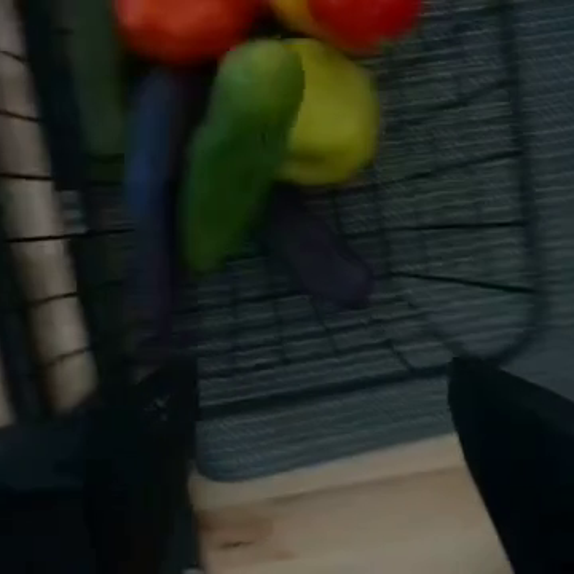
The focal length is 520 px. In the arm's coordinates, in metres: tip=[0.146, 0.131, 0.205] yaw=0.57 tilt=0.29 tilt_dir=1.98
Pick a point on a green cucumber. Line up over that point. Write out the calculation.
Green cucumber: at (233, 152)
Where the gripper would land: (284, 301)
Offset right in the picture ≈ -0.026 m
Offset up in the picture ≈ 0.072 m
Picture right, in the arm's axes = (cos(yaw), sin(yaw)) = (cos(0.57), sin(0.57)) = (0.842, 0.540)
Picture up, in the arm's axes = (-sin(yaw), cos(yaw)) = (-0.540, 0.842)
Move = offset right · picture right + offset up · picture up = -0.026 · (0.842, 0.540) + 0.072 · (-0.540, 0.842) = (-0.061, 0.047) m
New position = tip + move = (0.146, 0.131) + (-0.061, 0.047) = (0.085, 0.178) m
Length of the move = √((-0.061)² + 0.047²) = 0.077 m
Lined up already (within 0.02 m)? 0.077 ≥ 0.02, so no
